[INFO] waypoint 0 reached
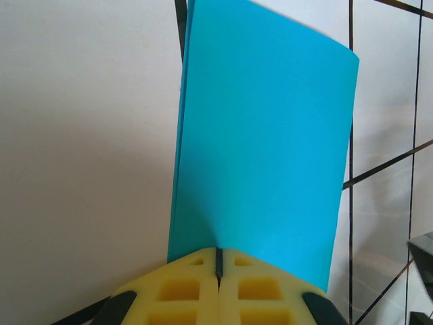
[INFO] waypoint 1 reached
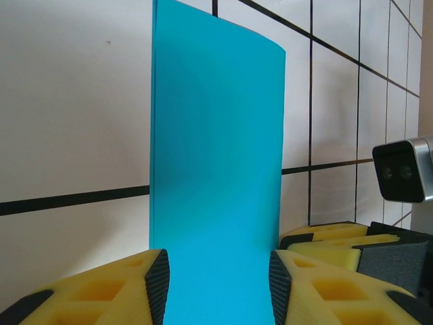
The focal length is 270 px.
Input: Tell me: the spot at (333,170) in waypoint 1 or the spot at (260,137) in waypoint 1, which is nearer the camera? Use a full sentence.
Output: Of the spot at (333,170) in waypoint 1 and the spot at (260,137) in waypoint 1, the one in front from the camera's view is the spot at (260,137) in waypoint 1.
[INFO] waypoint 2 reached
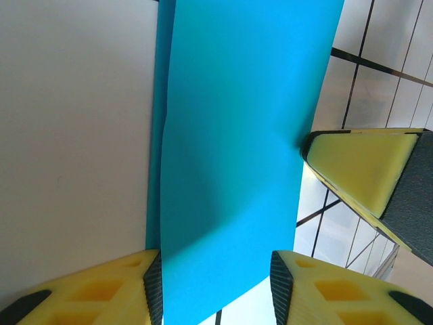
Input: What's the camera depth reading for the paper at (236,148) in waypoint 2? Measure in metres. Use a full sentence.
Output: Judging by eye, the paper at (236,148) in waypoint 2 is 0.103 m from the camera.
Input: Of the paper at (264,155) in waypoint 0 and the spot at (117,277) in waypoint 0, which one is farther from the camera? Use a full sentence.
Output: For the spot at (117,277) in waypoint 0 versus the paper at (264,155) in waypoint 0, the deeper object is the paper at (264,155) in waypoint 0.
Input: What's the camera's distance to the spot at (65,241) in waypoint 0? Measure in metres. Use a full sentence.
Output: The image puts the spot at (65,241) in waypoint 0 at a depth of 0.066 m.
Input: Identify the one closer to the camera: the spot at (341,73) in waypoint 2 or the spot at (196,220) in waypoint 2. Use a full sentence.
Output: Looking at the spot at (341,73) in waypoint 2 and the spot at (196,220) in waypoint 2, what sits nearer the lens is the spot at (196,220) in waypoint 2.
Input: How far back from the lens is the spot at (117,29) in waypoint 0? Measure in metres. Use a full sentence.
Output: Looking through the camera, the spot at (117,29) in waypoint 0 is about 0.068 m away.
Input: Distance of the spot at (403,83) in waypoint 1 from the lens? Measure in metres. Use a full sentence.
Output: The z-distance from the camera to the spot at (403,83) in waypoint 1 is 0.393 m.
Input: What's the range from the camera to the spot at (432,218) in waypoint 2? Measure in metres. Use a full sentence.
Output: Looking through the camera, the spot at (432,218) in waypoint 2 is about 0.100 m away.
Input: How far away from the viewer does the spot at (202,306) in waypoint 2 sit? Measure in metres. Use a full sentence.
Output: The estimated depth of the spot at (202,306) in waypoint 2 from the camera is 0.116 m.
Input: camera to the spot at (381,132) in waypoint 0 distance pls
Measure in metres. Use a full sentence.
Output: From where the picture was taken, the spot at (381,132) in waypoint 0 is about 0.170 m away.
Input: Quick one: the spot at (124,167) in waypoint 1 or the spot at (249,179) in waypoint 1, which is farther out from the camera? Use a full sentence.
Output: Ranking the spot at (249,179) in waypoint 1 and the spot at (124,167) in waypoint 1 by depth, the farther comes out as the spot at (249,179) in waypoint 1.
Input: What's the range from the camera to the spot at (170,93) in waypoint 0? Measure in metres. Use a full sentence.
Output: The distance between the lens and the spot at (170,93) in waypoint 0 is 0.079 m.
